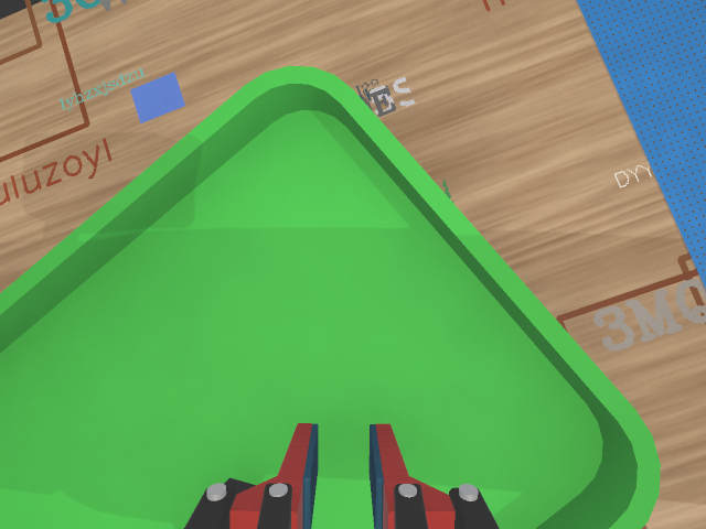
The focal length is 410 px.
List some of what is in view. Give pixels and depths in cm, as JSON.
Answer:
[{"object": "tray", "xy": [290, 326], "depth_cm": 15.4}]

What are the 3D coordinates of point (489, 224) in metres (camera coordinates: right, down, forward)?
(0.051, -0.015, 0.153)

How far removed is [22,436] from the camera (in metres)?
0.162

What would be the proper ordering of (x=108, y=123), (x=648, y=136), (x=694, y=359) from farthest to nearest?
(x=648, y=136) > (x=108, y=123) > (x=694, y=359)

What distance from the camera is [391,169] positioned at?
0.470 ft

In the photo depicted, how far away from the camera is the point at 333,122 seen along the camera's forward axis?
15.9cm

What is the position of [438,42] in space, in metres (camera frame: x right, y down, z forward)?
(0.034, -0.087, 0.160)

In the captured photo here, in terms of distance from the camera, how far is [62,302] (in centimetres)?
16.4

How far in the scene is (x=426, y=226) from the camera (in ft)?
0.498

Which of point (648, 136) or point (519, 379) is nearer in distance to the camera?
point (519, 379)

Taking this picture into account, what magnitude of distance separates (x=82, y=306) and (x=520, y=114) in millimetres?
188

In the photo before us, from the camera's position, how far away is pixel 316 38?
0.165 m

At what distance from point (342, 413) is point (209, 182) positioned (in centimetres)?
10.3

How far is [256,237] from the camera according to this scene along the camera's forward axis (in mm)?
158

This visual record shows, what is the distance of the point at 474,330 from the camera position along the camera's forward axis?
0.147 metres

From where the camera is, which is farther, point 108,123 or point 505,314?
point 108,123

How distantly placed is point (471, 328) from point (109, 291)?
14.2 cm

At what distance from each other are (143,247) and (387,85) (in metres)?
0.116
